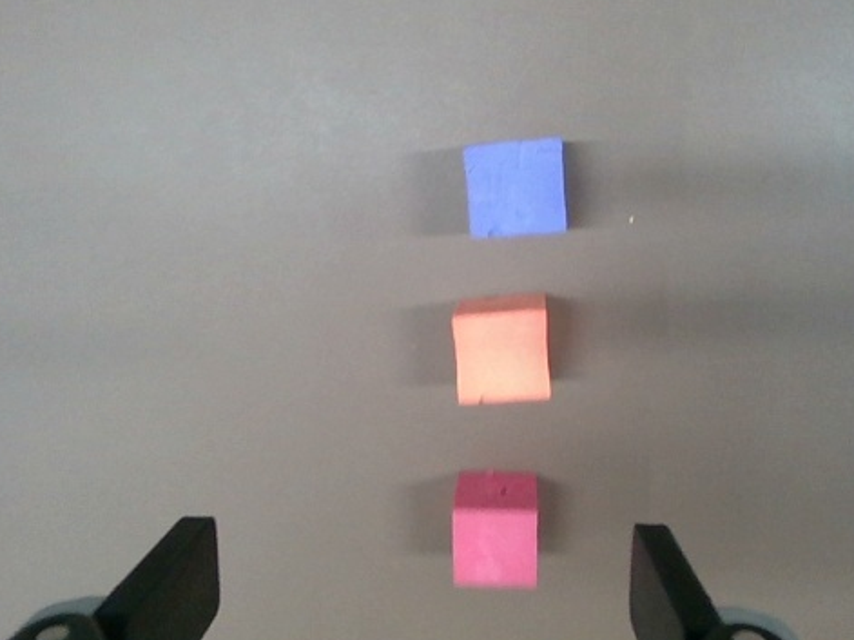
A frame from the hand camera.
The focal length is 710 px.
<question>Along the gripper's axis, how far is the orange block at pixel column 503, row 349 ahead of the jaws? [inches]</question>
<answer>Estimated 11.9 inches.</answer>
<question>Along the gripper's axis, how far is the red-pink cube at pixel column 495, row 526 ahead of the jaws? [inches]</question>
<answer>Estimated 12.6 inches.</answer>
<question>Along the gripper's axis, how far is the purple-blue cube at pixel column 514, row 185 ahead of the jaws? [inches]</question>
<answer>Estimated 11.3 inches.</answer>
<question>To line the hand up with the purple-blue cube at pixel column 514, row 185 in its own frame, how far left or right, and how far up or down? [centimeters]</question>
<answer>The gripper should go 3.7 centimeters right and 10.8 centimeters up.</answer>
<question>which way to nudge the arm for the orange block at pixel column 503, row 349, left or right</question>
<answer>Right, as far as I can tell.</answer>
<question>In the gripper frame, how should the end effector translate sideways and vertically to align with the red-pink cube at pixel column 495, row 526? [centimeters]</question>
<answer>Aligning the claw with the red-pink cube at pixel column 495, row 526 in the end effector's frame takes 2.8 centimeters right and 12.7 centimeters down.</answer>
